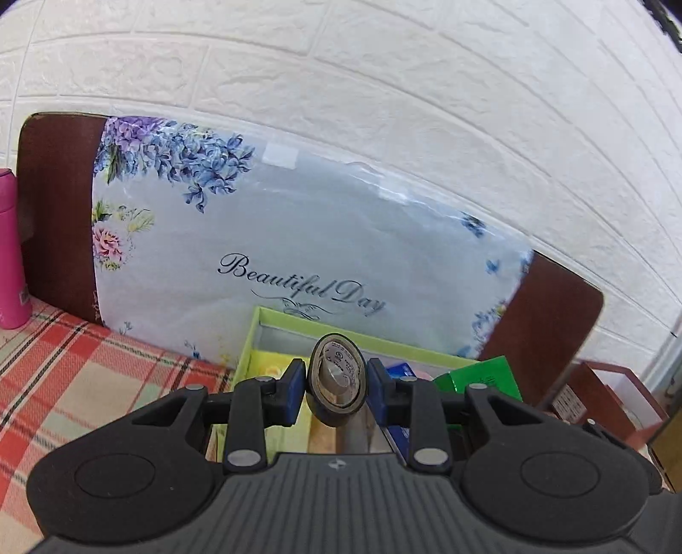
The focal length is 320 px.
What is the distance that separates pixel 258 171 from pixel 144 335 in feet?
0.807

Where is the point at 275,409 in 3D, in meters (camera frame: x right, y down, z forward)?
(-0.020, 0.039, 0.096)

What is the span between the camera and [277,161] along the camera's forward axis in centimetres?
25.5

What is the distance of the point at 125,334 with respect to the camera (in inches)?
13.12

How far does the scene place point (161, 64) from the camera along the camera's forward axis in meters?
0.215

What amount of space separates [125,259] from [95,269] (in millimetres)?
53

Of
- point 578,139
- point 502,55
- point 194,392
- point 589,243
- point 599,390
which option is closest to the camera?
point 194,392

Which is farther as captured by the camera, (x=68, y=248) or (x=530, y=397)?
(x=530, y=397)

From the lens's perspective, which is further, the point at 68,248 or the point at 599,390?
the point at 599,390

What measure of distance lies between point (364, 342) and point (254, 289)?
0.424 ft

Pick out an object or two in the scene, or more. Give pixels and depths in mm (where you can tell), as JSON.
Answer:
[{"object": "pink bottle", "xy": [11, 252]}, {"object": "plaid tablecloth", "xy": [85, 375], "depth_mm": 252}, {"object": "brown box", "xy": [610, 401]}, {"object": "yellow packet", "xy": [267, 362], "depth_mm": 279}, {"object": "open lime-green box", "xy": [273, 318], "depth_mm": 325}]

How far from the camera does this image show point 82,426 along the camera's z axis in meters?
0.205

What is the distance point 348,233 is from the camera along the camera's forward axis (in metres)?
0.291

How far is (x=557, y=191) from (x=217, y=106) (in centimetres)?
38.5

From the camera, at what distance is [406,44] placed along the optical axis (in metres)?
0.226

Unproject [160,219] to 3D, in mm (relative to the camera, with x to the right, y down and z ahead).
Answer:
(-170, -66, 267)

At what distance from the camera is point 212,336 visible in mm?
339

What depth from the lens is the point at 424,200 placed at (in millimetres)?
285
